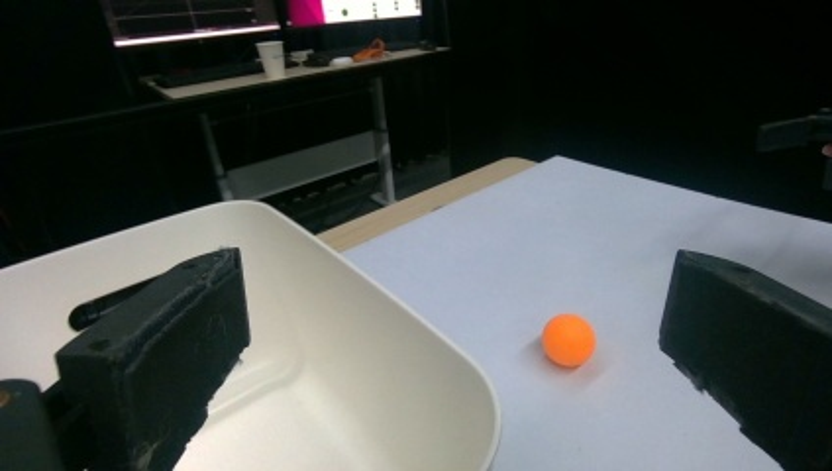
Operator: Work out how far the cup is from the camera's viewpoint. Answer in meters.
Robot: 1.31 m
Operator: The bin or the ball, which one's closer?
Robot: the bin
Operator: Is the ball more than 0.09 m in width?
Robot: no
